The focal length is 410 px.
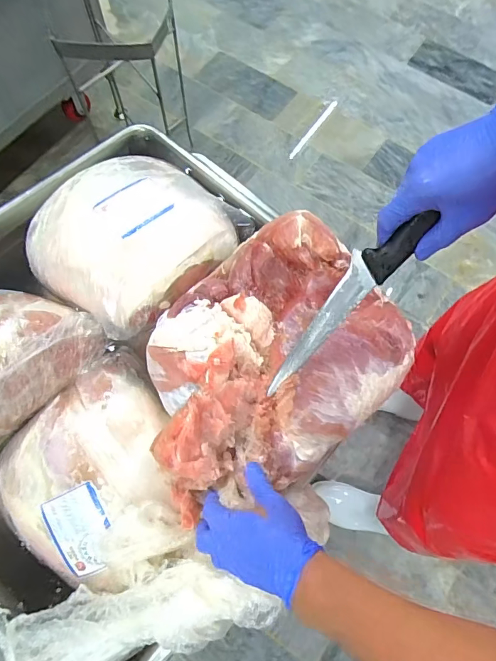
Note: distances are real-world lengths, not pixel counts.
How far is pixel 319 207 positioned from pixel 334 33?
895 millimetres

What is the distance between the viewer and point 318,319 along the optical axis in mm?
471

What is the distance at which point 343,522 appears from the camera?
108.9 centimetres

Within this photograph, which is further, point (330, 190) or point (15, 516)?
point (330, 190)

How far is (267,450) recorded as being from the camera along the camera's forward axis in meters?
0.497

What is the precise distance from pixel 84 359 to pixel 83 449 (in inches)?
5.42

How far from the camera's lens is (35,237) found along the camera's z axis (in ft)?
2.055

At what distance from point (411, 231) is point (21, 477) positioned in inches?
21.95

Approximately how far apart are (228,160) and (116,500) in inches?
50.57

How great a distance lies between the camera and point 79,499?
0.509 m

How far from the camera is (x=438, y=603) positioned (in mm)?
1101

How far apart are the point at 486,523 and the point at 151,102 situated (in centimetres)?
170.5

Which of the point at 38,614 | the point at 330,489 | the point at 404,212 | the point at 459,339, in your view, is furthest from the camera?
the point at 330,489

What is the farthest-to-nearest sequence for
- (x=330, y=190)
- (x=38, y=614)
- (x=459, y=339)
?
(x=330, y=190) → (x=459, y=339) → (x=38, y=614)

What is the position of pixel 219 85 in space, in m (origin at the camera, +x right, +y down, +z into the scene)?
(-0.116, -0.983, 1.648)

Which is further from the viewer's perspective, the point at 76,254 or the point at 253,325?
the point at 76,254

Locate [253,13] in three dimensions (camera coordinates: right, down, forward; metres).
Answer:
(0.023, -1.370, 1.775)

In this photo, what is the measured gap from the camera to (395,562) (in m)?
1.129

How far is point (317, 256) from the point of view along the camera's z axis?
53.6 cm

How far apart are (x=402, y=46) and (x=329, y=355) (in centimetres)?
183.0

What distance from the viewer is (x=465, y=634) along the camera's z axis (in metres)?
0.293

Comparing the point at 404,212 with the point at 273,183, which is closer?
the point at 404,212

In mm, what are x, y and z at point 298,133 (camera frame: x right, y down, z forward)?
(196, -767, 1601)
